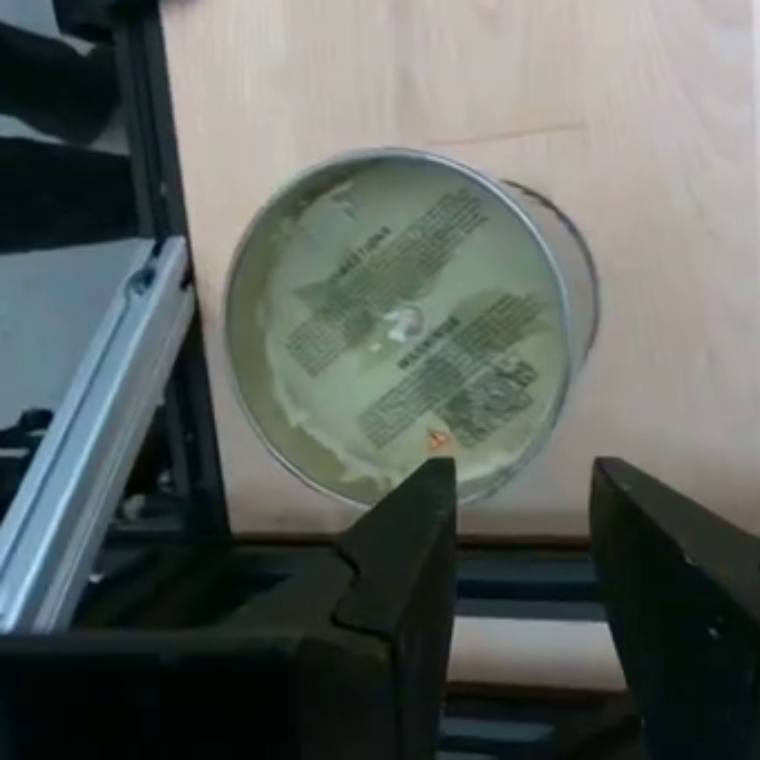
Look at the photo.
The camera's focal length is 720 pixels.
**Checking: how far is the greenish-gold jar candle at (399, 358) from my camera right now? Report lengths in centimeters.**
16.0

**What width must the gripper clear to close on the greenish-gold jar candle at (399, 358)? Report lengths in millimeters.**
78

